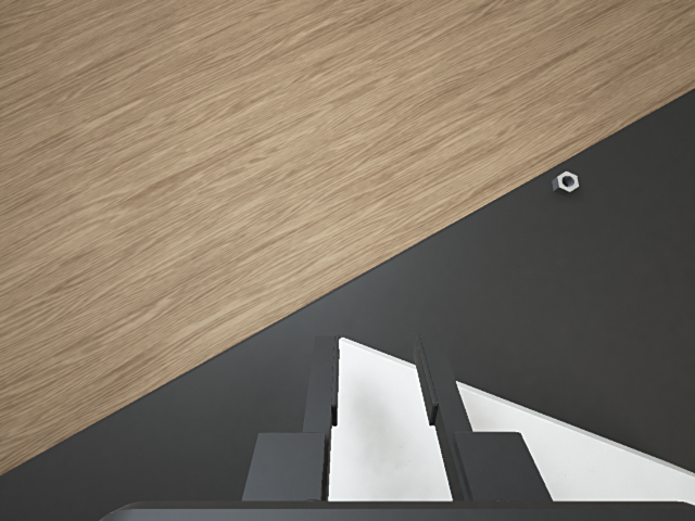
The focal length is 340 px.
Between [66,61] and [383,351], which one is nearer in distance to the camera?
[383,351]

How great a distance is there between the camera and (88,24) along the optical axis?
4.045 ft

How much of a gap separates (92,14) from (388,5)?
3.586ft

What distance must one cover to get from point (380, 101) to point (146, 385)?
115.3 cm

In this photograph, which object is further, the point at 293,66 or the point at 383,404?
the point at 293,66

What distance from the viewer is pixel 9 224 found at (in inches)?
42.38

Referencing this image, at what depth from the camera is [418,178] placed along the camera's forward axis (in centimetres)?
108.2

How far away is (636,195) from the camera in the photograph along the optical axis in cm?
22.6

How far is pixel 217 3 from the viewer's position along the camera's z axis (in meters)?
1.241

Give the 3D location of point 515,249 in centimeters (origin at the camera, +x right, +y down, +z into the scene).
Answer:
(11.0, -0.7, 22.0)

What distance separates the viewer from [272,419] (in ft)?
0.662

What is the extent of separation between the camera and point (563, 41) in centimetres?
117.9

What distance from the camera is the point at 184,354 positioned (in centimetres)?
98.2

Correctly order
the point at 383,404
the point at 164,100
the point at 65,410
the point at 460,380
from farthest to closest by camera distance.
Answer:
1. the point at 164,100
2. the point at 65,410
3. the point at 460,380
4. the point at 383,404

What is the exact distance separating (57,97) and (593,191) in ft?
5.253

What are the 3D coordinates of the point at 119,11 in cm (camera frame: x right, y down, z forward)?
(-84.4, -92.4, 124.3)

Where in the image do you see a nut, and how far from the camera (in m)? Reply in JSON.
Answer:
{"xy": [568, 179], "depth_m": 0.226}

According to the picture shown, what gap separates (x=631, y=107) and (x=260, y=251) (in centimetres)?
131.5
